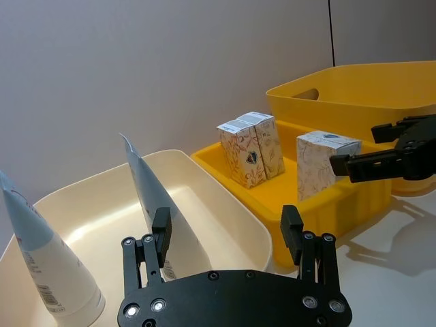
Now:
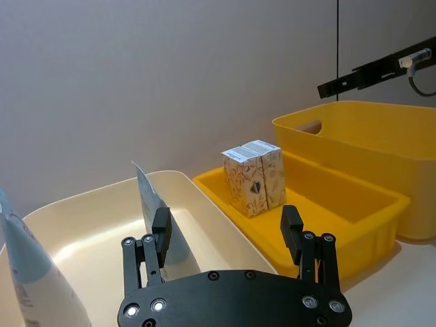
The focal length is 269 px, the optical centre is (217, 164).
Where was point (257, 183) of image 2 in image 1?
[253, 153]
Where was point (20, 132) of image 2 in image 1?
[20, 123]
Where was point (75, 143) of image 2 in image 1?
[74, 130]
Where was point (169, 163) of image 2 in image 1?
[167, 143]
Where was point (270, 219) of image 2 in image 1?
[269, 186]
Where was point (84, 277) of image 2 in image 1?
[94, 255]
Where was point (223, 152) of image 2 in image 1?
[218, 126]
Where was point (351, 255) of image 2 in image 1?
[343, 210]
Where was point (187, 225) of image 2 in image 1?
[189, 201]
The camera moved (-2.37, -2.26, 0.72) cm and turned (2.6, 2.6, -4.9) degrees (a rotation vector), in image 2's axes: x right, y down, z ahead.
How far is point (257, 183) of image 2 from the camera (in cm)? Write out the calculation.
Match in image 1: (253, 153)
Lens distortion: small
Without the rotation = (253, 153) rotated by (-2.6, -2.6, 4.9) degrees = (241, 168)
Parallax in x = 241 - 257 = -16 px
Pixels from centre = 241 - 217 = 24 px
Depth = (focal length × move right - pixels from centre × move ahead) / parallax = (269 × (-2.37) - 24 × 0.72) / (-16) = (-637.53 - 17.28) / (-16) = -654.81 / (-16) = 40.9 cm
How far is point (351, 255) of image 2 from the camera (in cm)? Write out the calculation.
Match in image 1: (343, 210)
Lens distortion: small
Without the rotation = (343, 210) rotated by (-2.6, -2.6, 4.9) degrees = (325, 232)
Parallax in x = 325 - 351 = -26 px
Pixels from centre = 325 - 217 = 108 px
Depth = (focal length × move right - pixels from centre × move ahead) / parallax = (269 × (-2.37) - 108 × 0.72) / (-26) = (-637.53 - 77.76) / (-26) = -715.29 / (-26) = 27.5 cm
